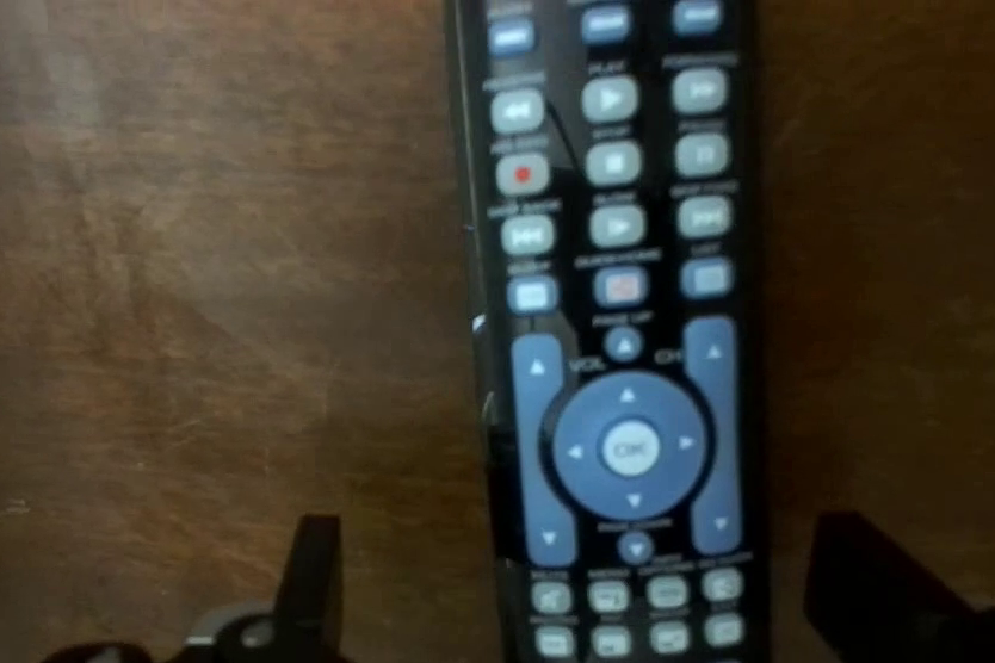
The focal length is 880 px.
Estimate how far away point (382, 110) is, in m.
0.17
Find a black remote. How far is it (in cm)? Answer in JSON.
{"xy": [604, 118], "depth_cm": 13.5}
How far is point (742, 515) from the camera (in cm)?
15.1
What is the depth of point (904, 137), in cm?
16.2
